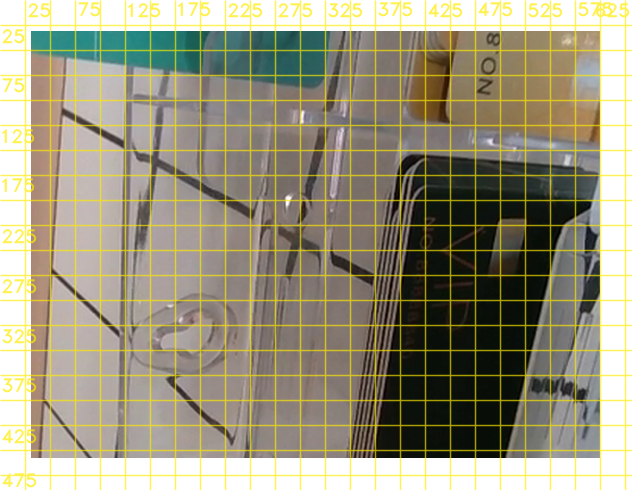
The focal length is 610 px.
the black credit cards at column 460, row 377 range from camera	113 millimetres.
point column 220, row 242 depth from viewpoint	254 millimetres.
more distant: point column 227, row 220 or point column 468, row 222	Point column 227, row 220.
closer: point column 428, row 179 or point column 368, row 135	Point column 428, row 179.
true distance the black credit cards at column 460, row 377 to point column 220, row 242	159 millimetres.
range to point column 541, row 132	103 millimetres.
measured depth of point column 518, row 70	99 millimetres.
